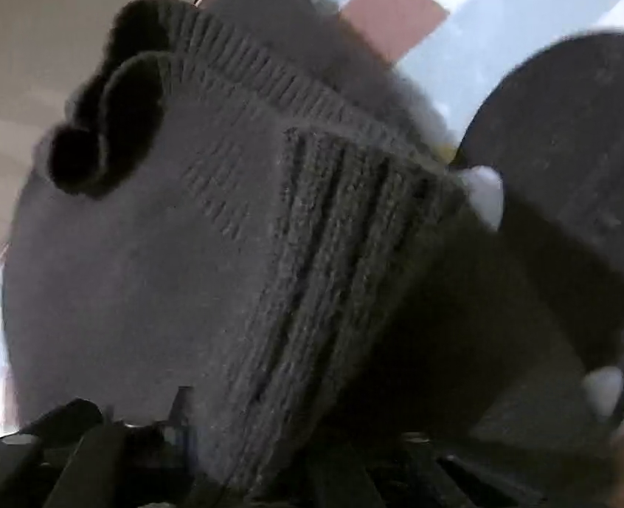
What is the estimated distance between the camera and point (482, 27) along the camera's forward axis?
23.4 centimetres

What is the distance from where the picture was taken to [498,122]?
0.700 ft

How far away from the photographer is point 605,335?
6.28 inches

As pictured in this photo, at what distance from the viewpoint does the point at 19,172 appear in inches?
20.73

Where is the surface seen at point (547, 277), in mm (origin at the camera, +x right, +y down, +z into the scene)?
(83, 8, 180)

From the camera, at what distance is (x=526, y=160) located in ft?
0.658

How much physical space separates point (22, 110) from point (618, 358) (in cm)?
52.6

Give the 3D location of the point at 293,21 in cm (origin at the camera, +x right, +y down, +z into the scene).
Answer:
(-0.5, -11.1, 24.8)

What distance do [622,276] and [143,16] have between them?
9.03 inches

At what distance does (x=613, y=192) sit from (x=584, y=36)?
72 millimetres

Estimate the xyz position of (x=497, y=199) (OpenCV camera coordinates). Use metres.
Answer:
(0.072, -0.021, 0.202)

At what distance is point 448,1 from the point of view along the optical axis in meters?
0.253

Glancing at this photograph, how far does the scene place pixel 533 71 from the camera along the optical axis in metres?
0.209

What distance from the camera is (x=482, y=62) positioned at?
0.748 ft

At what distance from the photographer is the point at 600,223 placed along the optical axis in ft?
0.566
